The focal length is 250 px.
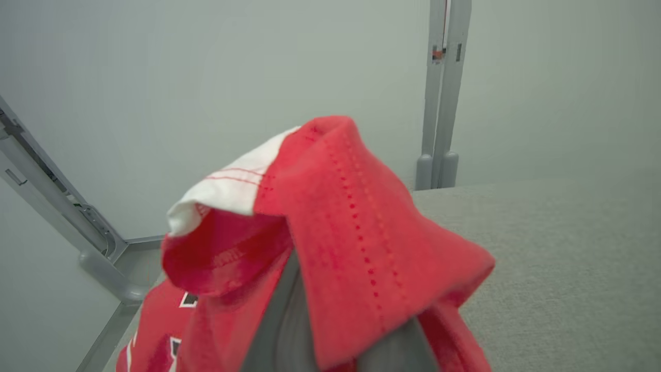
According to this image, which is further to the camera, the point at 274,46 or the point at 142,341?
the point at 274,46

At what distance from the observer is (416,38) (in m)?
0.495

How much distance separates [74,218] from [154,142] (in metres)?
0.242

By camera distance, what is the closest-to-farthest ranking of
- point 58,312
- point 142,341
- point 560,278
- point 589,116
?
point 142,341 → point 560,278 → point 58,312 → point 589,116

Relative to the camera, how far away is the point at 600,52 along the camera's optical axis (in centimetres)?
48.6

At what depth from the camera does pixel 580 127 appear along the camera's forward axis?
23.02 inches

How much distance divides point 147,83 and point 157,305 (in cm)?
57.6

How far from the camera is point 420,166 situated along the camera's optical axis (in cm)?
66.5

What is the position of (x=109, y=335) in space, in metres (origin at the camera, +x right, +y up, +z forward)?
(-0.527, -0.378, 0.568)

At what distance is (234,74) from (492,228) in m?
0.553

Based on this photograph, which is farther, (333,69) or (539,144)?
(539,144)

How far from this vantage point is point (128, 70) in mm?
538

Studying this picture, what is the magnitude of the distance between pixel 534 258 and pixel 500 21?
46.1 cm

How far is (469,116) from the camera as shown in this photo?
0.584 m

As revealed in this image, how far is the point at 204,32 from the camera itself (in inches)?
19.52

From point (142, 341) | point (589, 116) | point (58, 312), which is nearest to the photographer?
point (142, 341)

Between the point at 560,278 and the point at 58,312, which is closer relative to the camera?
the point at 560,278

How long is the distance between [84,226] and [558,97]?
3.650 ft

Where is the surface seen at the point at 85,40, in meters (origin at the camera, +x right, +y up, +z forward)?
(-0.513, 0.290, 0.497)

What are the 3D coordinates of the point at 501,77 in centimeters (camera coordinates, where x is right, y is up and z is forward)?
(37.2, 21.8, 52.9)

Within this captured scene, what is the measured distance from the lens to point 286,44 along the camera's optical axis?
0.508 metres

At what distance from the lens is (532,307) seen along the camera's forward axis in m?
0.209

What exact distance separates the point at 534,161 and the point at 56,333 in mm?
1142
